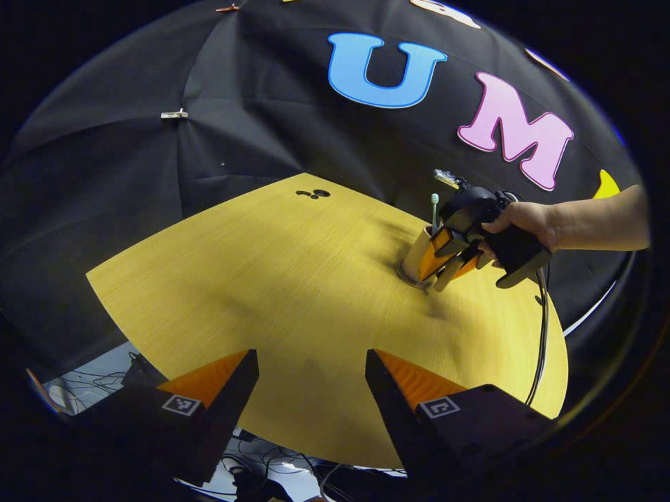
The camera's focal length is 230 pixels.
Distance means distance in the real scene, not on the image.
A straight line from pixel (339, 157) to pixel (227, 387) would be 74 cm long.
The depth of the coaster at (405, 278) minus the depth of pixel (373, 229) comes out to -15 cm.
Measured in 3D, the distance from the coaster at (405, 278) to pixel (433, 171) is 40 cm.
